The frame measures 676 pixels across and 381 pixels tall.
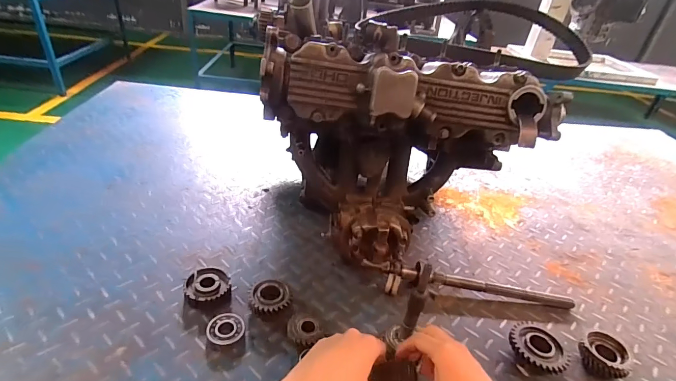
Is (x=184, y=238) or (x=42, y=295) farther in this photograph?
(x=184, y=238)

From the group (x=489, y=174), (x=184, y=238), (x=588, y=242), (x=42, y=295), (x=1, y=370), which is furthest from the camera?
(x=489, y=174)

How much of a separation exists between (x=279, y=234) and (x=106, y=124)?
65.3 centimetres

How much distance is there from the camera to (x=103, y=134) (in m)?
0.958

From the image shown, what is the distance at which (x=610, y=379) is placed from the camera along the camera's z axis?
514mm

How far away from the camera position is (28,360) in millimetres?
453

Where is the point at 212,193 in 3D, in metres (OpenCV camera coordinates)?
(-0.276, 0.006, 0.803)

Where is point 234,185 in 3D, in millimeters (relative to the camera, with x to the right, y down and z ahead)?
(-237, -11, 837)

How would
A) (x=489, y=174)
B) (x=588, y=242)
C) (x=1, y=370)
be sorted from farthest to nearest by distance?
(x=489, y=174)
(x=588, y=242)
(x=1, y=370)

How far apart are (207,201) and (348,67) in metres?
0.452

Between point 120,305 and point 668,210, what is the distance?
1.238 metres

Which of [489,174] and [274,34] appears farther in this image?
[489,174]

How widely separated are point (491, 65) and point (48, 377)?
75.5 centimetres

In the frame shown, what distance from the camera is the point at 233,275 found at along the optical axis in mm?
615

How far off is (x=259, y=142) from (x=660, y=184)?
1.133 m

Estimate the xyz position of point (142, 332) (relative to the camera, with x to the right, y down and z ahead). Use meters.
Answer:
(-0.270, 0.195, 0.504)

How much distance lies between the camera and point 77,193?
0.757m

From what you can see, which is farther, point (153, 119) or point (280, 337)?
point (153, 119)

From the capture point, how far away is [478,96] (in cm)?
52.0

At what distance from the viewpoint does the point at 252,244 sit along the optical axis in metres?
0.686

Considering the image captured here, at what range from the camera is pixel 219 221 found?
28.72 inches

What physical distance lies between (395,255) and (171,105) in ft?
3.052

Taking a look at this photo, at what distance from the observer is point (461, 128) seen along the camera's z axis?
0.539 meters
